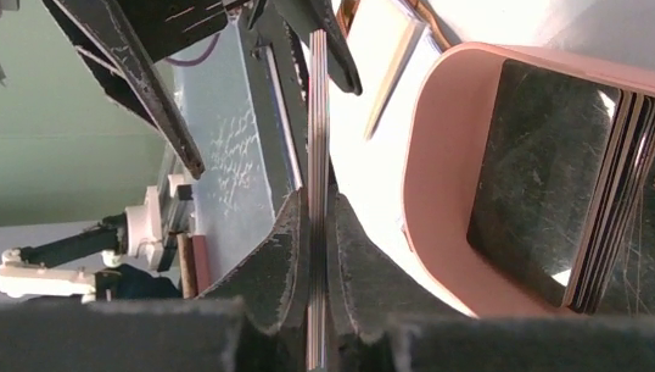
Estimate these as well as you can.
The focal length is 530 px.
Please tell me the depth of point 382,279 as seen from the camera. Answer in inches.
3.4 inches.
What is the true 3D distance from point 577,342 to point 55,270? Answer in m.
1.222 meters.
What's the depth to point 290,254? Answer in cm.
9.9 centimeters.
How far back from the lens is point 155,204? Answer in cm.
115.2 centimeters.
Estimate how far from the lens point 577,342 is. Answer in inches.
1.3 inches.
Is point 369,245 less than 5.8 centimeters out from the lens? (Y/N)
N.
